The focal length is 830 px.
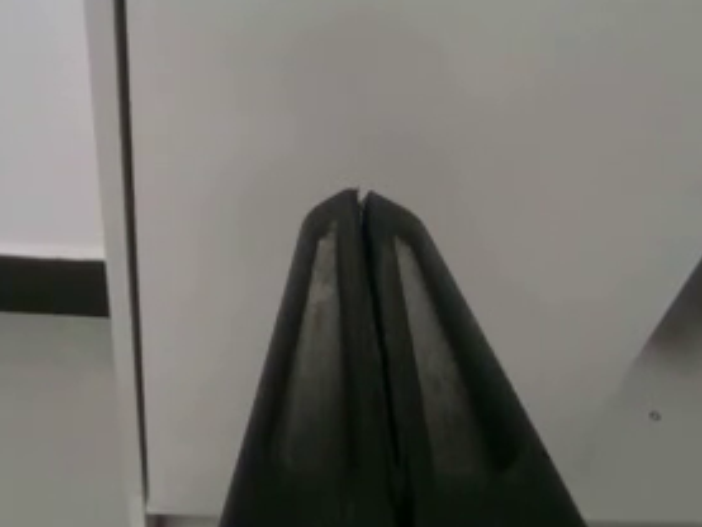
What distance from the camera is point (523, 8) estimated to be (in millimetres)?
288

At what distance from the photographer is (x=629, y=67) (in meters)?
0.311

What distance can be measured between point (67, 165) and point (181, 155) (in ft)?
1.470

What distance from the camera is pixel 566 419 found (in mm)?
487

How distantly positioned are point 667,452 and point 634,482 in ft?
0.148

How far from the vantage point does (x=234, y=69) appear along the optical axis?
0.952ft

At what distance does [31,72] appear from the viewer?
0.649 metres

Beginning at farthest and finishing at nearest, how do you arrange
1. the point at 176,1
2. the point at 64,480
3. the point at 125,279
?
the point at 64,480
the point at 125,279
the point at 176,1

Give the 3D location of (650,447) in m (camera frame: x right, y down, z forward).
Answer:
(0.235, 0.145, 0.677)

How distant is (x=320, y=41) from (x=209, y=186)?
0.076 m

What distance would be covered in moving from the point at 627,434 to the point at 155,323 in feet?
1.451

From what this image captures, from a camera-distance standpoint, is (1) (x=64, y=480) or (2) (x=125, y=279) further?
(1) (x=64, y=480)

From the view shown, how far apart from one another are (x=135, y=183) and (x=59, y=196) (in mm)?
462

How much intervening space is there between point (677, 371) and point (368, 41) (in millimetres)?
545

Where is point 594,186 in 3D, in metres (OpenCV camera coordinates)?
(0.100, -0.032, 0.353)

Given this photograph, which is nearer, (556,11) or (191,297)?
(556,11)

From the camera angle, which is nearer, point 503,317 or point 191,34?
point 191,34

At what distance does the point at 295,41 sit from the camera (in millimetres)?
285

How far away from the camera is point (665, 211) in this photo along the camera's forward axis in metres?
0.370

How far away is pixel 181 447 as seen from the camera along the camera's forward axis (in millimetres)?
463

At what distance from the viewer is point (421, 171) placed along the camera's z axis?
1.100 ft

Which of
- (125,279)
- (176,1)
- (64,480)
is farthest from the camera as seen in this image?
(64,480)

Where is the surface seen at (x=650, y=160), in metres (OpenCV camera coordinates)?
(0.120, -0.042, 0.346)
